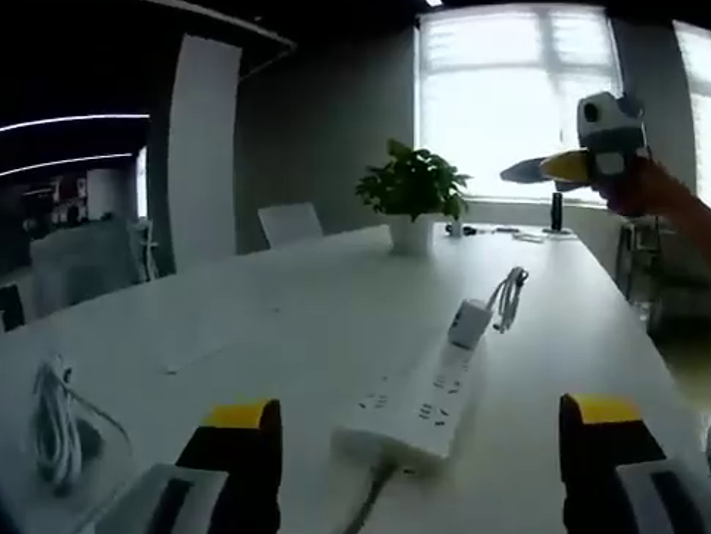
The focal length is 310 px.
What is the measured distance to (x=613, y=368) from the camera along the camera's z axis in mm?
261

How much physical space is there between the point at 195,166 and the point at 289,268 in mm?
2633

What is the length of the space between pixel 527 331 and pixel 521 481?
27.9 centimetres

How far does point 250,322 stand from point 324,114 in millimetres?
2852

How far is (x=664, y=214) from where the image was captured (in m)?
0.209

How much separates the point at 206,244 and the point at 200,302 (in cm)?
280.4

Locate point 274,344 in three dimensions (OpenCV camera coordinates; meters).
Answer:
(-0.115, 0.107, 0.416)

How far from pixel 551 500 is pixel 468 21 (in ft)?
10.575

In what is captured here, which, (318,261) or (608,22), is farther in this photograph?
(608,22)

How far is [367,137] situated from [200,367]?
2.695 metres

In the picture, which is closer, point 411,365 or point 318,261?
point 411,365

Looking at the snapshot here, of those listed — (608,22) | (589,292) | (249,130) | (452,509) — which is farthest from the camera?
(249,130)

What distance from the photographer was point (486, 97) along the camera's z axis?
220.0cm

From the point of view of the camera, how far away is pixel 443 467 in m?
0.194

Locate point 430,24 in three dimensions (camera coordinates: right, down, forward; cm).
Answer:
(60.7, -233.6, 227.3)

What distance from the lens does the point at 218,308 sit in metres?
0.562

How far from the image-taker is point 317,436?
243 mm

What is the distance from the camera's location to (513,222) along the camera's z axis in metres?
2.261

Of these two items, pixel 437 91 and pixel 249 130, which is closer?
pixel 437 91

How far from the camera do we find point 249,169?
336.8 cm

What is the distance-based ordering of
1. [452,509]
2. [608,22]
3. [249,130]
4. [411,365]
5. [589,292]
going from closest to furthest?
1. [452,509]
2. [411,365]
3. [589,292]
4. [608,22]
5. [249,130]

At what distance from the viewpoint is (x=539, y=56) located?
1.847 metres

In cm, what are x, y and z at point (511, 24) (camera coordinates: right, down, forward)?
(126.9, -217.4, 188.2)
